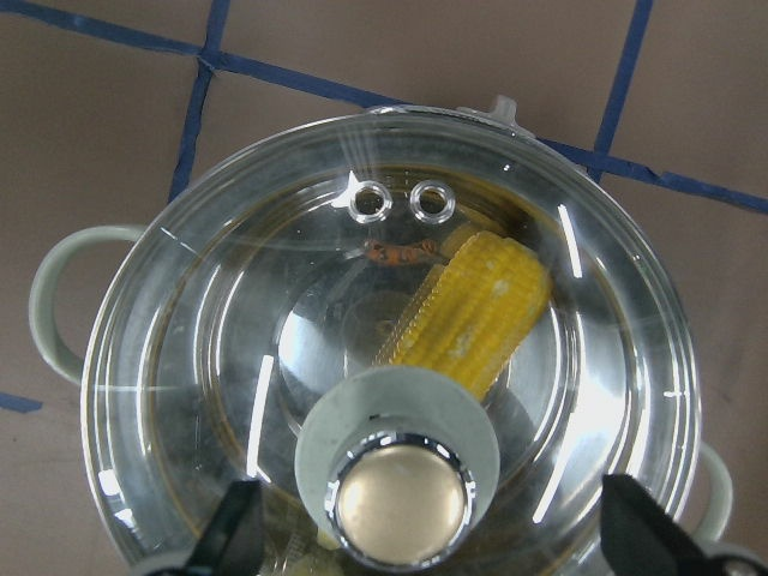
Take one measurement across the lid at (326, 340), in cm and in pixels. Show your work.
True size ≈ 23.1 cm
Edge pixels: (91, 342), (689, 339)
Size in the image = √((689 − 91)² + (342 − 339)²) = 598 px
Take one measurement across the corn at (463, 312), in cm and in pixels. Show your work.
True size ≈ 5.1 cm
Edge pixels: (422, 285), (516, 346)
Size in the image = √((516 − 422)² + (346 − 285)²) = 112 px
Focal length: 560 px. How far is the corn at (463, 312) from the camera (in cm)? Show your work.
Distance from the camera = focal length × true size ÷ size in the image = 560 × 5.1 ÷ 112 = 25.5 cm
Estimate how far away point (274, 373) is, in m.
0.308
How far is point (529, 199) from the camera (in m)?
0.220
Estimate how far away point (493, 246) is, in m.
0.252
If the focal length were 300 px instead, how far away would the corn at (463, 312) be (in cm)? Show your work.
Distance from the camera = focal length × true size ÷ size in the image = 300 × 5.1 ÷ 112 = 13.7 cm
